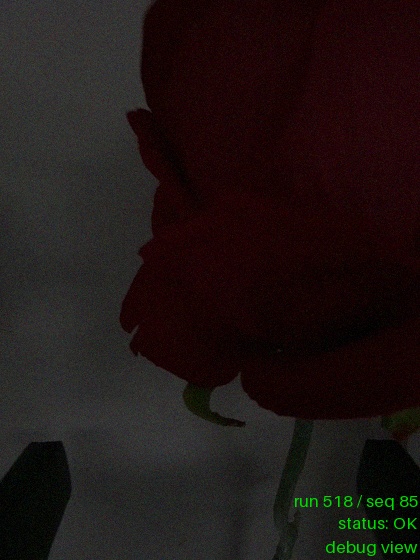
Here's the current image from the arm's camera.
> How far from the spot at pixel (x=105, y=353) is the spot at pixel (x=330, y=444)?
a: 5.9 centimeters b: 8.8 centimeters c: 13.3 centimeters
b
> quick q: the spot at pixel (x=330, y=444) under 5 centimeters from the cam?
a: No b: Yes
a
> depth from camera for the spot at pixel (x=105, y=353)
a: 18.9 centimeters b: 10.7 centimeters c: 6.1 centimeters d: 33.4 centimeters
b
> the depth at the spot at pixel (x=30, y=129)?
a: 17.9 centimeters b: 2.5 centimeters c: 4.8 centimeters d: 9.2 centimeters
d
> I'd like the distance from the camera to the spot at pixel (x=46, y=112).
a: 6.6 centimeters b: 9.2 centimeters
b
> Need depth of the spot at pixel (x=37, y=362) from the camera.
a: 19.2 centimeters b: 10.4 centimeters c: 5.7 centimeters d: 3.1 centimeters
b
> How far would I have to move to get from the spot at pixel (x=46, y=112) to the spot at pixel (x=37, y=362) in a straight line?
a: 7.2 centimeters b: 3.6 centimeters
a
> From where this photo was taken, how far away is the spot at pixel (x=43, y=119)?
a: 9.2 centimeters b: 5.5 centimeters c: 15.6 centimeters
a
